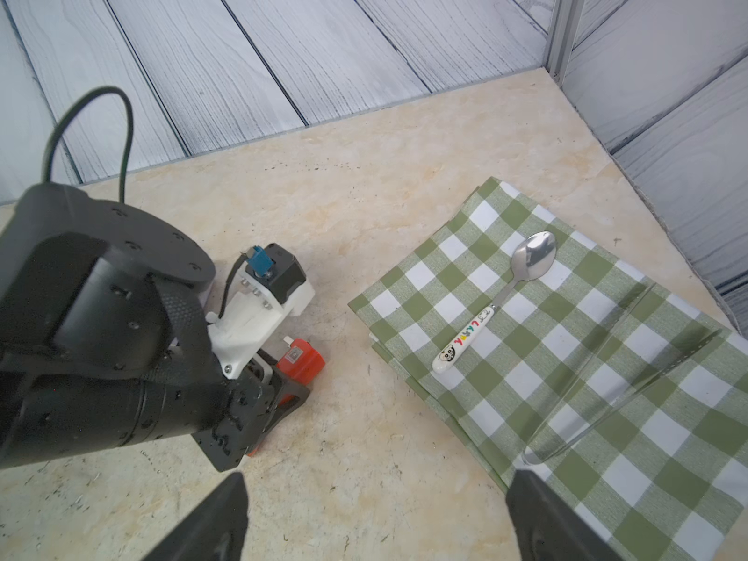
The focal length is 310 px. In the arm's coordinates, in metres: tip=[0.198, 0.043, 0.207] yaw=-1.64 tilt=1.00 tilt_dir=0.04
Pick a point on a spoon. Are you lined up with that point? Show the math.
Spoon: at (535, 252)
Spot straight below the gripper: (423, 491)
Gap right in the image ≈ 0.123 m
Gap up in the image ≈ 0.188 m
Image right, in the arm's axes = (cos(yaw), sin(yaw)) = (cos(-1.64), sin(-1.64)) = (-0.069, -0.998)
Image up, in the arm's axes = (-sin(yaw), cos(yaw)) = (0.998, -0.069)
Move = gap right × image right + gap up × image up = 0.123 × (-0.069, -0.998) + 0.188 × (0.998, -0.069) = (0.179, -0.136) m
Target = tip + move = (0.198, 0.043) + (0.179, -0.136) = (0.377, -0.093) m
Distance to move = √(0.179² + (-0.136)²) = 0.225 m
Lined up (within 0.02 m)? 0.225 ≥ 0.02, so no
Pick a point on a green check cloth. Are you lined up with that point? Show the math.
Green check cloth: at (660, 476)
Spot straight below the gripper: (423, 491)
Gap right in the image ≈ 0.175 m
Gap up in the image ≈ 0.009 m
Image right, in the arm's axes = (cos(yaw), sin(yaw)) = (cos(-1.64), sin(-1.64)) = (-0.069, -0.998)
Image up, in the arm's axes = (-sin(yaw), cos(yaw)) = (0.998, -0.069)
Move = gap right × image right + gap up × image up = 0.175 × (-0.069, -0.998) + 0.009 × (0.998, -0.069) = (-0.003, -0.175) m
Target = tip + move = (0.198, 0.043) + (-0.003, -0.175) = (0.195, -0.132) m
Distance to move = √((-0.003)² + (-0.175)²) = 0.175 m
Lined up (within 0.02 m)? 0.175 ≥ 0.02, so no
